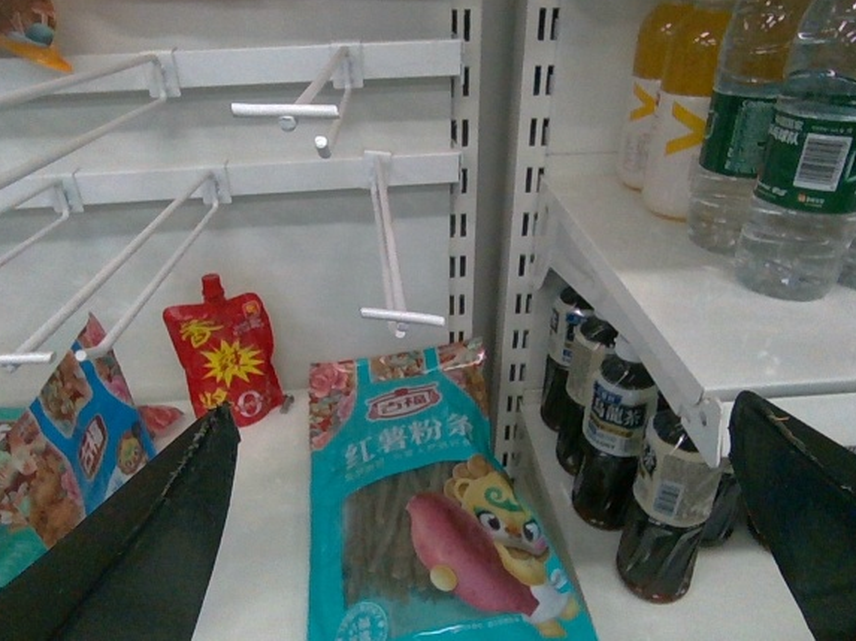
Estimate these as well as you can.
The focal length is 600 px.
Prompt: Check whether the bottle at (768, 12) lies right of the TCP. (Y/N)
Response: Y

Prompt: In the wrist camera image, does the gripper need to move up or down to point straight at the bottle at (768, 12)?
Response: The gripper should go up.

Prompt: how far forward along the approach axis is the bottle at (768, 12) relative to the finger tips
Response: 33.8 centimeters from the fingertips.

